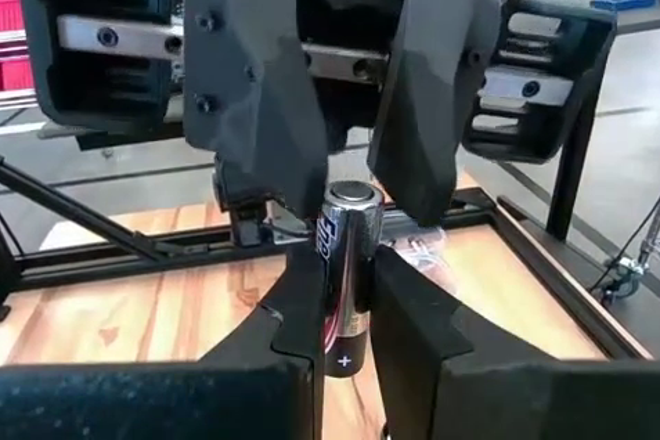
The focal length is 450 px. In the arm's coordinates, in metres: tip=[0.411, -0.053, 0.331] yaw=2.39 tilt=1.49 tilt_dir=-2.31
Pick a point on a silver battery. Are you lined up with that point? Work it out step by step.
Silver battery: at (347, 267)
Spot straight below the gripper: (347, 266)
Gap right in the picture ≈ 0.000 m
Gap up in the picture ≈ -0.007 m
Picture right, in the arm's axes = (cos(yaw), sin(yaw)) = (cos(2.39), sin(2.39)) = (-0.731, 0.683)
Picture up, in the arm's axes = (-sin(yaw), cos(yaw)) = (-0.683, -0.731)
Move = gap right · picture right + gap up · picture up = 0.000 · (-0.731, 0.683) + (-0.007) · (-0.683, -0.731) = (0.005, 0.005) m
Goal = tip + move = (0.411, -0.053) + (0.005, 0.005) = (0.416, -0.048) m
Distance to move = √(0.005² + 0.005²) = 0.007 m
Lined up (within 0.02 m)? 0.007 < 0.02, so yes
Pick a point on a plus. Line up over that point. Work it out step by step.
Plus: at (345, 345)
Spot straight below the gripper: (347, 266)
Gap right in the picture ≈ -0.001 m
Gap up in the picture ≈ -0.008 m
Picture right, in the arm's axes = (cos(yaw), sin(yaw)) = (cos(2.39), sin(2.39)) = (-0.731, 0.683)
Picture up, in the arm's axes = (-sin(yaw), cos(yaw)) = (-0.683, -0.731)
Move = gap right · picture right + gap up · picture up = -0.001 · (-0.731, 0.683) + (-0.008) · (-0.683, -0.731) = (0.006, 0.005) m
Goal = tip + move = (0.411, -0.053) + (0.006, 0.005) = (0.417, -0.048) m
Distance to move = √(0.006² + 0.005²) = 0.008 m
Lined up already (within 0.02 m)? 0.008 < 0.02, so yes
